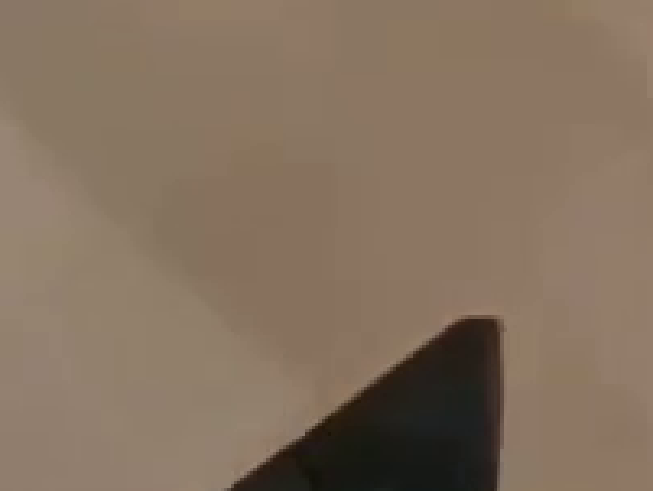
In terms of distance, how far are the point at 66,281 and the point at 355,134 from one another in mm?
68

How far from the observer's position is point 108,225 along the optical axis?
23.0cm

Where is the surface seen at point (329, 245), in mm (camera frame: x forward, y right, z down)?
(222, 2, 0)

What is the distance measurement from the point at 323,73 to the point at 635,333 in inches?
3.28

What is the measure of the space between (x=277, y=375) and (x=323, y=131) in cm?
5.5

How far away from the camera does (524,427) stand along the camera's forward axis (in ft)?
0.751

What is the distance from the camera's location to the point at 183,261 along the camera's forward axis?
0.754 feet

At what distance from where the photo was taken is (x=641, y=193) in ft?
0.676

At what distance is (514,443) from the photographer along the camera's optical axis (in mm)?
231

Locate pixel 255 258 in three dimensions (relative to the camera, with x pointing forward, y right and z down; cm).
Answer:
(22.6, -1.3, 0.2)

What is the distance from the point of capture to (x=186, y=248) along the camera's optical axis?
22.8 centimetres

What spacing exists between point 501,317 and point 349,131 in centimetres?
5.0

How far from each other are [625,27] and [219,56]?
0.078 meters

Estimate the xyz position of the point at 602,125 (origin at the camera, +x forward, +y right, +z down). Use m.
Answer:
(0.203, 0.054, -0.024)

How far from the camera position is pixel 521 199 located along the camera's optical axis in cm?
21.1

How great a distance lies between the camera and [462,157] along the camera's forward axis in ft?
0.691

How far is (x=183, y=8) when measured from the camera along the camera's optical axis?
0.211m

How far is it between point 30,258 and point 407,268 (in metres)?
0.076
